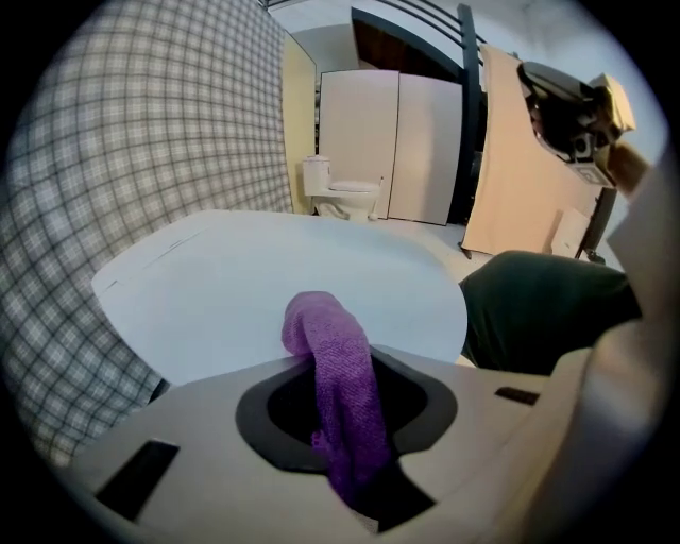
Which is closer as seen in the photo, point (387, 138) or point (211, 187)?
point (211, 187)

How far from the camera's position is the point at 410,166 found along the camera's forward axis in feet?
4.946

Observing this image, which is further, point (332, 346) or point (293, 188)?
point (293, 188)

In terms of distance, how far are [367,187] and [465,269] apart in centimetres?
102.3

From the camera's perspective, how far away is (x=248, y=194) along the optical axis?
2.474 ft

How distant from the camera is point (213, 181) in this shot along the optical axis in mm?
516

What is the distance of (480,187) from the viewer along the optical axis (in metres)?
0.899

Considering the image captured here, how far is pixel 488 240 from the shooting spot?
108.7cm

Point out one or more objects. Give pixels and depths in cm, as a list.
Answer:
- purple cloth (338,371): 8.2 cm

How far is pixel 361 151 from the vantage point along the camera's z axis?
151.6 centimetres

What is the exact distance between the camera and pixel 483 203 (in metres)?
0.951

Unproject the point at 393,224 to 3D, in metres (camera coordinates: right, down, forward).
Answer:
(0.572, -0.533, 1.703)

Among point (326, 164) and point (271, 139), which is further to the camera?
point (326, 164)

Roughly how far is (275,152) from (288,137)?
25.0 centimetres

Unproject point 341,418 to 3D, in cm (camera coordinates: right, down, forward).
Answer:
(-0.1, 8.5, 7.3)

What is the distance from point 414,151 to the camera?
55.78 inches

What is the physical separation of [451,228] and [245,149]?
6.868 feet

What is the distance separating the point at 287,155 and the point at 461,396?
4.831 feet
